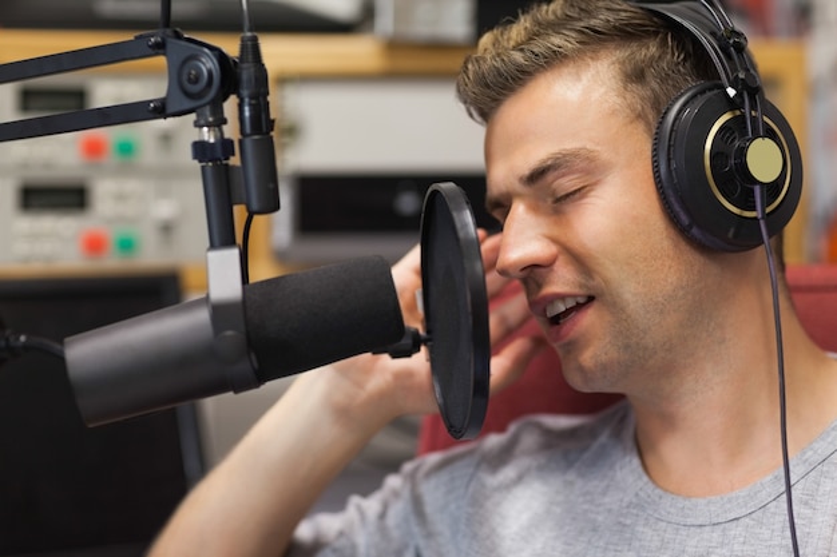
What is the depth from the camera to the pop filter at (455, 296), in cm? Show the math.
Opposite edges: (445, 182), (466, 439)
True size across the view ≈ 20.6 cm
Size in pixels = √((466 - 445)² + (439 - 182)²) = 258 px
Focal length ≈ 1050 px
Distance from the camera = focal length · true size / size in pixels = 1050 · 20.6 / 258 = 83.8 cm
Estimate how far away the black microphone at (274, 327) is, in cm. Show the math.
Opposite edges: (70, 382), (396, 297)
True size across the view ≈ 23.6 cm
Size in pixels = √((396 - 70)² + (382 - 297)²) = 337 px
Distance from the camera = focal length · true size / size in pixels = 1050 · 23.6 / 337 = 73.5 cm
